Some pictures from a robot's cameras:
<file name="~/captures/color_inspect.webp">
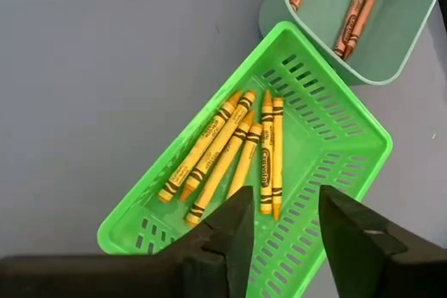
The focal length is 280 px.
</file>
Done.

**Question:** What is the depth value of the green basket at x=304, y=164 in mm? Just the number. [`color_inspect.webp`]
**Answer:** 227

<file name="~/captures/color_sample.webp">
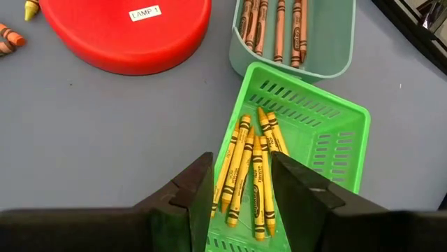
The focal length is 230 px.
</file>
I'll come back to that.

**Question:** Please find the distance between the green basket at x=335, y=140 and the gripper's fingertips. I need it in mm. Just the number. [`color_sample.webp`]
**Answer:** 137

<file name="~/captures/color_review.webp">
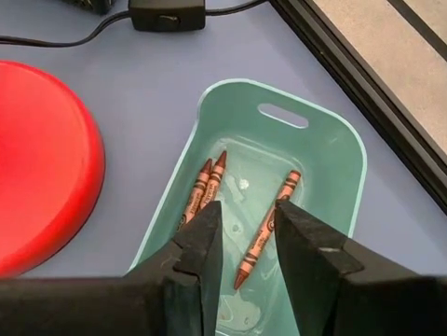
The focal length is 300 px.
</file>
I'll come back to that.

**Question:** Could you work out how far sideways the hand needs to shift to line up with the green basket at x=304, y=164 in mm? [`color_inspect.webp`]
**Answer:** 24 to the right

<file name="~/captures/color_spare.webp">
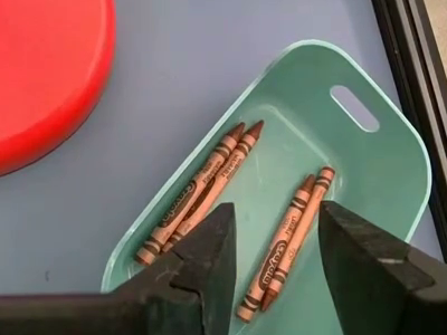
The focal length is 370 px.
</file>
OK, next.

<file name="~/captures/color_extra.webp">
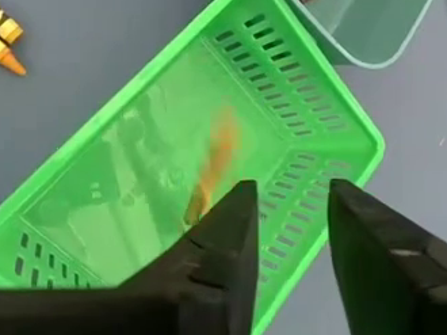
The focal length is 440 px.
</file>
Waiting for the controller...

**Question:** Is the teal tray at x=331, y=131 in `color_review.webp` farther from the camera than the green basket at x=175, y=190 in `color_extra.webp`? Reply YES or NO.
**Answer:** NO

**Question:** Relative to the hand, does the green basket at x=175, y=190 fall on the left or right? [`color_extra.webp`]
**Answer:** left

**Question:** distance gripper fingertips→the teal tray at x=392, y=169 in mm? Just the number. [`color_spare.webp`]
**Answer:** 115

